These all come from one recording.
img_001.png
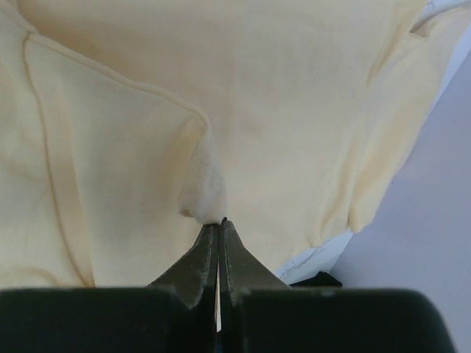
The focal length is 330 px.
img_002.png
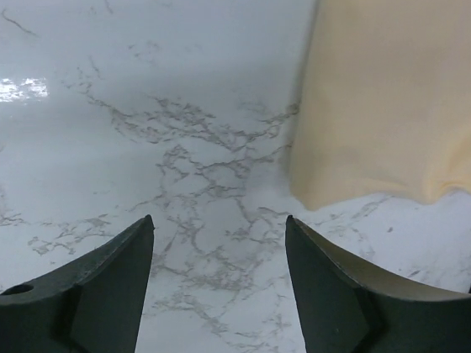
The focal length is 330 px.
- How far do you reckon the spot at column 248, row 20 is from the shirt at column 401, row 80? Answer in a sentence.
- A straight line from the spot at column 248, row 20 to the shirt at column 401, row 80 would be 105 mm long.
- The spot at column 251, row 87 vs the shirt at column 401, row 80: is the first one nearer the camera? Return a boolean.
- true
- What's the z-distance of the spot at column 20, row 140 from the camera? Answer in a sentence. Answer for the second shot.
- The depth of the spot at column 20, row 140 is 145 mm.
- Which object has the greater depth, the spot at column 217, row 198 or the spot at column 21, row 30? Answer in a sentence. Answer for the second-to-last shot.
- Between the spot at column 21, row 30 and the spot at column 217, row 198, the one that lies farther from the camera is the spot at column 217, row 198.
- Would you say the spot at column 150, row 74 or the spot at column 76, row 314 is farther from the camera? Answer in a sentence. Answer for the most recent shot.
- Ranking the spot at column 150, row 74 and the spot at column 76, row 314 by depth, the farther comes out as the spot at column 150, row 74.
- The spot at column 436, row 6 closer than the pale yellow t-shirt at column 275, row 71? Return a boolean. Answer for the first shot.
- false
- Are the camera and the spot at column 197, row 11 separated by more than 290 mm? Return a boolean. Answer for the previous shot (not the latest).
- false
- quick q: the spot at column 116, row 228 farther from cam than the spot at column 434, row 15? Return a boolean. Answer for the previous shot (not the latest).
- false
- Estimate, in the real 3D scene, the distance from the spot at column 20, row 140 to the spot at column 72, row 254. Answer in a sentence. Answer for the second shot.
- The spot at column 20, row 140 and the spot at column 72, row 254 sit about 70 mm from each other.
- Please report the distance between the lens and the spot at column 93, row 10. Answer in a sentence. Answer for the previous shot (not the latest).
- The camera's distance to the spot at column 93, row 10 comes out to 125 mm.
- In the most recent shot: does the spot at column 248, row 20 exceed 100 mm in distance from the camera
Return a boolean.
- true
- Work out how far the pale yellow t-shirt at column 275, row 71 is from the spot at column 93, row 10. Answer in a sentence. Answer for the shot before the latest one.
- Taking depth into account, the pale yellow t-shirt at column 275, row 71 and the spot at column 93, row 10 are 106 mm apart.
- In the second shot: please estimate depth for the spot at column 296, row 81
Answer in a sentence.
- The photo places the spot at column 296, row 81 at a depth of 182 mm.
